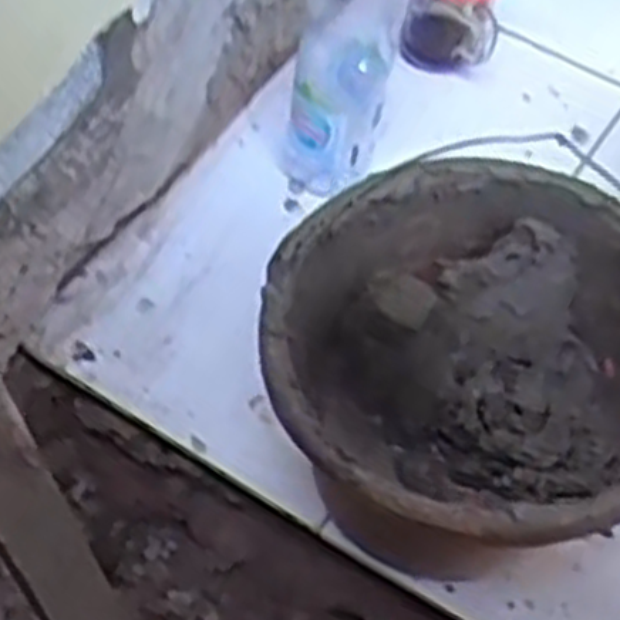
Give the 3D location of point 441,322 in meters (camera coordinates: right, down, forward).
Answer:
(0.078, 0.008, 0.689)

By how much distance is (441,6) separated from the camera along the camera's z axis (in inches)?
39.52

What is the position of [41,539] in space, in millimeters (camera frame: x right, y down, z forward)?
(-114, 97, 470)

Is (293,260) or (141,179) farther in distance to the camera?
(141,179)

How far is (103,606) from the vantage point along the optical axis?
0.519 metres

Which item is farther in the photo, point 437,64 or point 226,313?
point 437,64

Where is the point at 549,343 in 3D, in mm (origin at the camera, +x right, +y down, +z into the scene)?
(147, 22, 721)

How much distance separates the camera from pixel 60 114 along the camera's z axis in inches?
26.20

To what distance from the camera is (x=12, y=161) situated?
64.2 cm

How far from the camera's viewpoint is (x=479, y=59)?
3.263ft

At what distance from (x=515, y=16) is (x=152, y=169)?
638 mm

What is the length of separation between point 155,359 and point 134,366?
16 mm

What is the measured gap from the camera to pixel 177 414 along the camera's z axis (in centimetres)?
75.7

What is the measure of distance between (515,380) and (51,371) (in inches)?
12.51

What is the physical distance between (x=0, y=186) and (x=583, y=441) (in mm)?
364

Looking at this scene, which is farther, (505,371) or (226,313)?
(226,313)

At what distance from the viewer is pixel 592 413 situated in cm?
68.9

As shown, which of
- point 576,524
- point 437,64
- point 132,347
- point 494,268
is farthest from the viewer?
point 437,64

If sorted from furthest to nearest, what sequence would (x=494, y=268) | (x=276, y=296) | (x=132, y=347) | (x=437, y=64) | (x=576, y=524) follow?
1. (x=437, y=64)
2. (x=132, y=347)
3. (x=494, y=268)
4. (x=276, y=296)
5. (x=576, y=524)

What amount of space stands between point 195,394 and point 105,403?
0.209 ft

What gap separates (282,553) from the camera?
2.598ft

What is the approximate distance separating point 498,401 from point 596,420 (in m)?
0.058

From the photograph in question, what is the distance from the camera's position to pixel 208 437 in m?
0.745
